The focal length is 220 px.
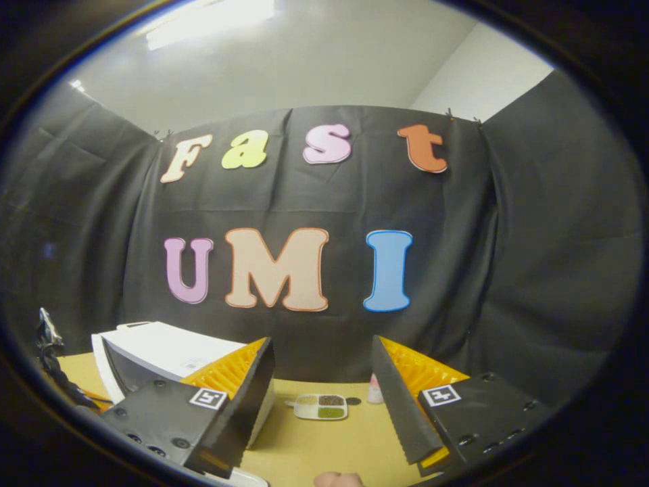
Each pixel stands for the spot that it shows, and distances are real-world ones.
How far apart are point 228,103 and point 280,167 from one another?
1.98 metres

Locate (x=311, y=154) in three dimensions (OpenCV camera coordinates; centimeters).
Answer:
(-5.3, -41.1, 81.7)

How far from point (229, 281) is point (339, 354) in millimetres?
501

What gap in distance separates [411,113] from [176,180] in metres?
1.21

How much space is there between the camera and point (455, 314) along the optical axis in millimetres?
656

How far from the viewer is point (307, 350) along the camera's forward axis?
2.229 feet

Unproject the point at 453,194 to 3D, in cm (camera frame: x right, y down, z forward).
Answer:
(49.6, -21.6, 71.3)

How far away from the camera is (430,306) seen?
65.7 cm

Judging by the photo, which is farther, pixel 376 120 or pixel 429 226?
pixel 376 120

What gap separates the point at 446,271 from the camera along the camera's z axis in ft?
2.18

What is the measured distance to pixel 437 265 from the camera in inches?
26.82

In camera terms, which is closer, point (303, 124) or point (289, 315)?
point (289, 315)

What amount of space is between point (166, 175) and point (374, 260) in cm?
112.7

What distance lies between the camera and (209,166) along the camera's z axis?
85.3 centimetres

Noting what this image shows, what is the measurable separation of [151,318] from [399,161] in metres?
1.38

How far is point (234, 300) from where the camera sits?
0.73 m

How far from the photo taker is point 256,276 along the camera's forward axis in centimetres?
73.5

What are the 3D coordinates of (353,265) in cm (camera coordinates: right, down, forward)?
(9.6, 8.3, 71.5)

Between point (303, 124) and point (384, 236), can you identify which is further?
point (303, 124)

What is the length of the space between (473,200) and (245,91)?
240.8 centimetres

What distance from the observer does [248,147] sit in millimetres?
850
